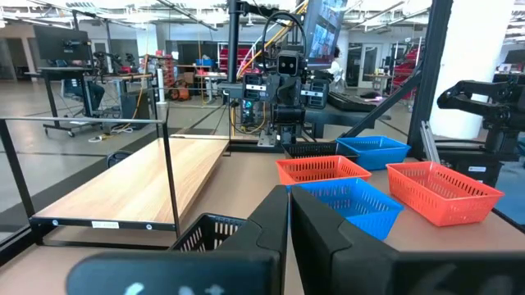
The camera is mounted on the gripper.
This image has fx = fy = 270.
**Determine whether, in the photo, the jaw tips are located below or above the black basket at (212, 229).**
above

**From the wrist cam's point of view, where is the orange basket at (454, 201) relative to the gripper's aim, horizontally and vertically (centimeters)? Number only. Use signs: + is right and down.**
29.9, 17.0

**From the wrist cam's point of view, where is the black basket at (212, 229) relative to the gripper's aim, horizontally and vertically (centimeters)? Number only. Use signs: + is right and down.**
-8.0, 16.1

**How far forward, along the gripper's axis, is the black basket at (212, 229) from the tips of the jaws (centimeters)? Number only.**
19.6

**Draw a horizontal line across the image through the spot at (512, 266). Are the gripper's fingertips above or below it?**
above

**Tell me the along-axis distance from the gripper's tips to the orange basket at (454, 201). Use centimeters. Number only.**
28.0

